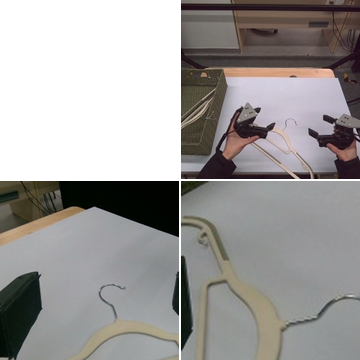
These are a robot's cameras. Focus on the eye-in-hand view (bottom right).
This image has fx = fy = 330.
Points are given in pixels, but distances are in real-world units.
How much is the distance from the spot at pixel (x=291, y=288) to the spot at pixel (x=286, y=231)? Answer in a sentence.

I'd say 9.1 centimetres.

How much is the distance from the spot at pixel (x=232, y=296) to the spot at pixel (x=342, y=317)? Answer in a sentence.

I'd say 10.8 centimetres.

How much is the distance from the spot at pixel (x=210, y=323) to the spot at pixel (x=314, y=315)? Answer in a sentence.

I'd say 9.2 centimetres.

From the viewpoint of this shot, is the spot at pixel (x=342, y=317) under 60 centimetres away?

yes

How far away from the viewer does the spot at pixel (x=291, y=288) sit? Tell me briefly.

About 30.9 centimetres.

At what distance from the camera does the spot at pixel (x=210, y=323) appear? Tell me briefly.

30.1 centimetres.

